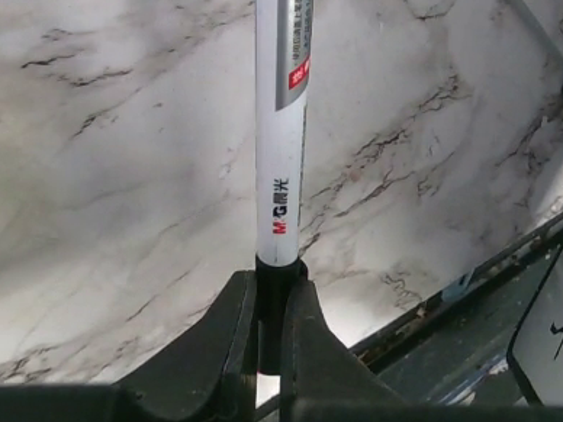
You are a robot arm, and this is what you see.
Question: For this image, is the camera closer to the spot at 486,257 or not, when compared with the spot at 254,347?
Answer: no

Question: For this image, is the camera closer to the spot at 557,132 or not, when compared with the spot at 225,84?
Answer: no

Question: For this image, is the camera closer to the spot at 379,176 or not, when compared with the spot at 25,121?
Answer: no

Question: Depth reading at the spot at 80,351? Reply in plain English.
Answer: From the lens, the spot at 80,351 is about 0.188 m away.

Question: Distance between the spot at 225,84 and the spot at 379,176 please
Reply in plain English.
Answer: Between the spot at 225,84 and the spot at 379,176, the distance is 0.090 m.

